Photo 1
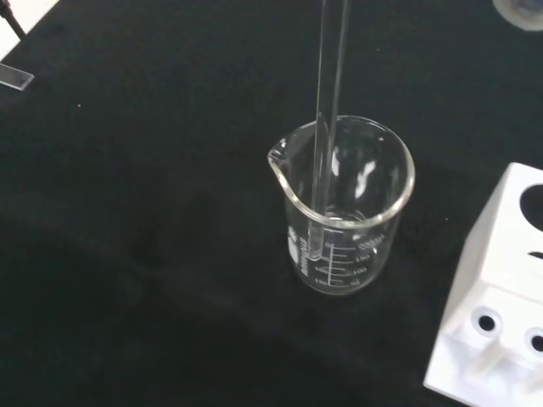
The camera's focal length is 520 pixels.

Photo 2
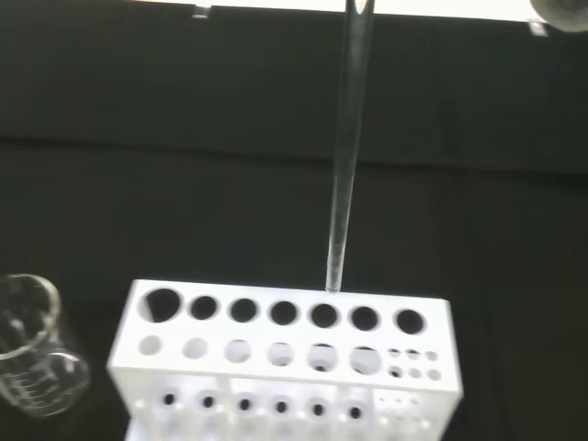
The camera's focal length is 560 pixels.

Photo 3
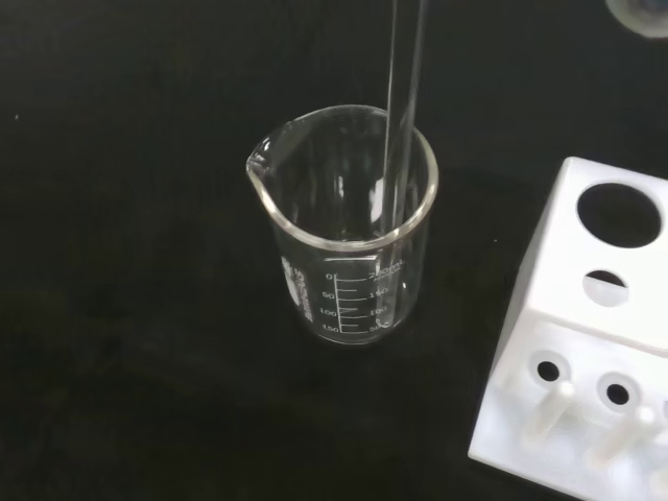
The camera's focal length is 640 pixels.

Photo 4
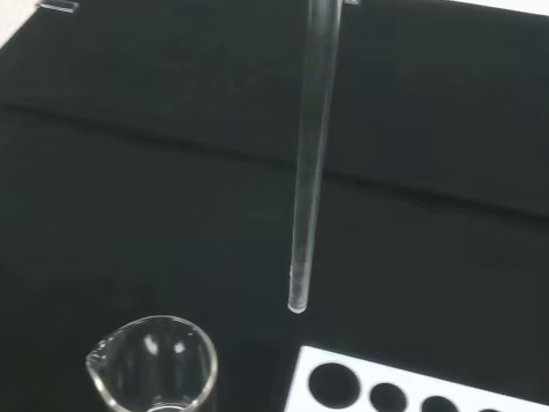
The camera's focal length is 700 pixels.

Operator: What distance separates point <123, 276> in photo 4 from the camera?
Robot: Looking through the camera, point <123, 276> in photo 4 is about 0.560 metres away.
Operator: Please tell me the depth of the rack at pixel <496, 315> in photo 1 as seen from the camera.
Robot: Relative to the camera, the rack at pixel <496, 315> in photo 1 sits at a depth of 0.318 metres.
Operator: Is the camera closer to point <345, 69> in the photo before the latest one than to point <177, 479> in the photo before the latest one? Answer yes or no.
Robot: No.
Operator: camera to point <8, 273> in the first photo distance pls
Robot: Along the camera's viewing axis, point <8, 273> in the first photo is 0.348 metres out.
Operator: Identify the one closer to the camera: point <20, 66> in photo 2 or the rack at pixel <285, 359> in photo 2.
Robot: Comparing point <20, 66> in photo 2 with the rack at pixel <285, 359> in photo 2, the nearer to the camera is the rack at pixel <285, 359> in photo 2.
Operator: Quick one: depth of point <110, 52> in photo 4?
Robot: Along the camera's viewing axis, point <110, 52> in photo 4 is 0.775 metres out.
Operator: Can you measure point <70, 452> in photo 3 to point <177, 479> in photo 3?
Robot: The distance from point <70, 452> in photo 3 to point <177, 479> in photo 3 is 0.051 metres.
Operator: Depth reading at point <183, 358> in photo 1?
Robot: The range from the camera to point <183, 358> in photo 1 is 0.313 metres.
